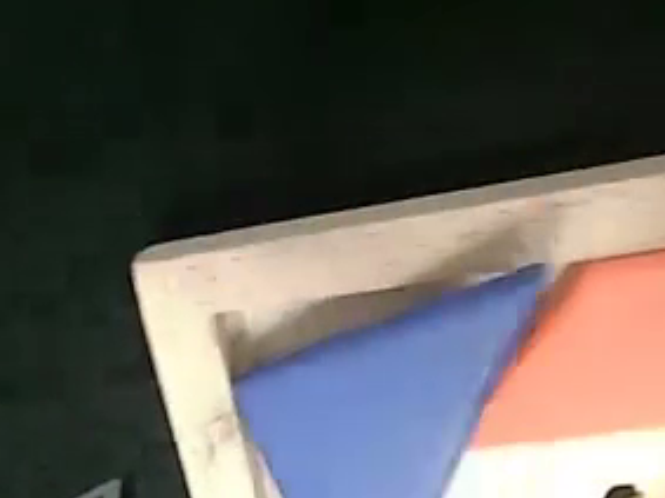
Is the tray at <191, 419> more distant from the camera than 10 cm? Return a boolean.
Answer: True
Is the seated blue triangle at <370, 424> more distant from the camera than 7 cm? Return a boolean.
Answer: True
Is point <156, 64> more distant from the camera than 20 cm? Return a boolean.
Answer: False
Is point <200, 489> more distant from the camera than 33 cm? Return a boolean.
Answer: False
